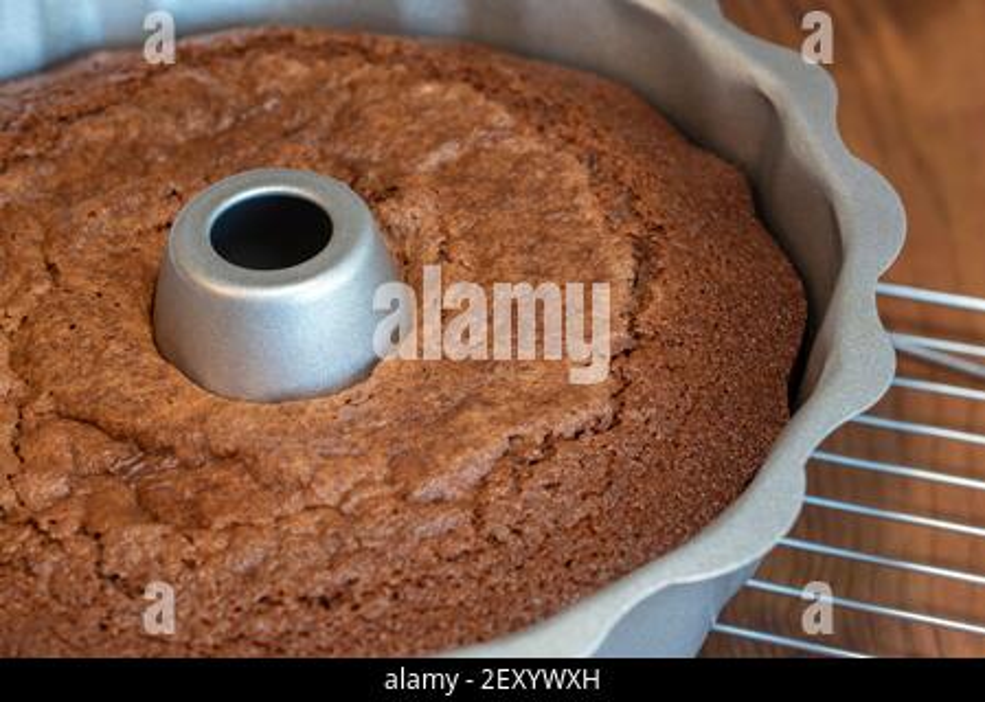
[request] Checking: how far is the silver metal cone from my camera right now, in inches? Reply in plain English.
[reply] I'd say 24.1 in.
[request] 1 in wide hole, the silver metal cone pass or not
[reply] No.
